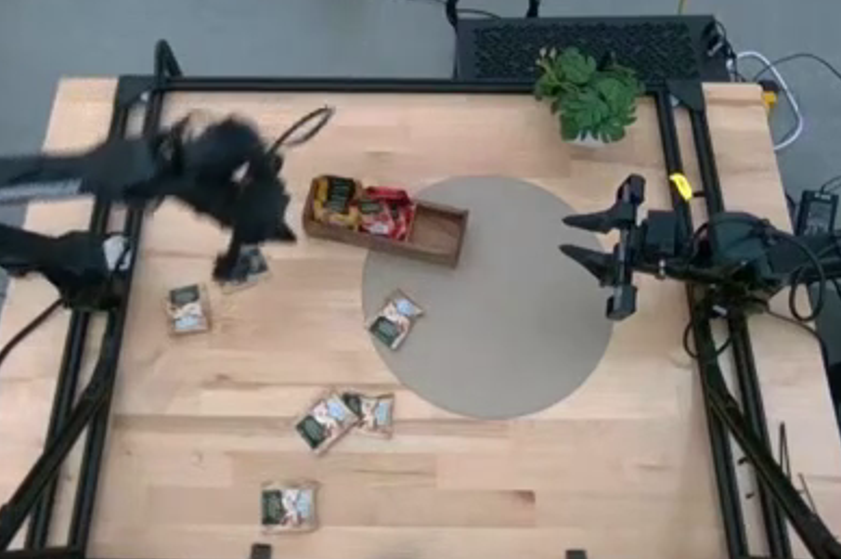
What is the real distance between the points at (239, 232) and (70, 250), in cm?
22.6
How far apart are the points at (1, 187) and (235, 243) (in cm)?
27.4
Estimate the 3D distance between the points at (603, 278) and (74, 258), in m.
0.674
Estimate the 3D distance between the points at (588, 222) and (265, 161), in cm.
42.2
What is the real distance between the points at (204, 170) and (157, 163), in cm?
5.6
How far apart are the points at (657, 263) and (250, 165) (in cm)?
52.5
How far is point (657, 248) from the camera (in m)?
0.791
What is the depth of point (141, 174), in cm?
74.5
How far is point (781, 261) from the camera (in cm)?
83.8
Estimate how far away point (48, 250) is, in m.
0.867
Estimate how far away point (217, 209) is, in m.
0.834
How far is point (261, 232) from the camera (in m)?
0.887
